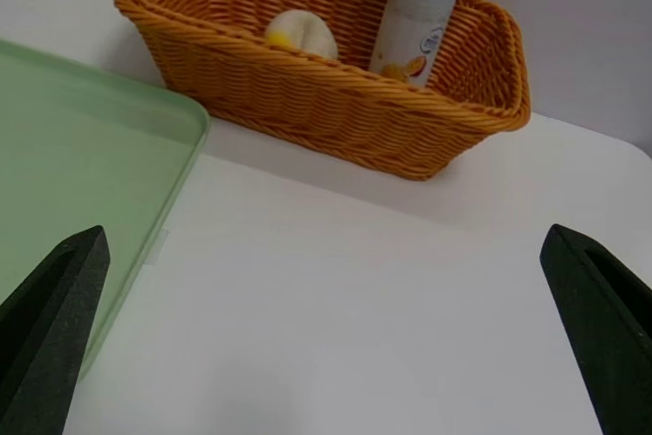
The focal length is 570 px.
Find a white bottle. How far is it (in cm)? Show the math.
Position in the image: (427, 17)
Edges: (388, 1), (448, 19)
Span in the image = sqrt((448 - 388)^2 + (19 - 1)^2) = 63 px
True span ≈ 4.7 cm
Depth = focal length * true span / span in the image = 570 * 4.7 / 63 = 42.5 cm
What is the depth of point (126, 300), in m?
0.323
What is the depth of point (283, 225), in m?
0.389
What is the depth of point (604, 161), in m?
0.532
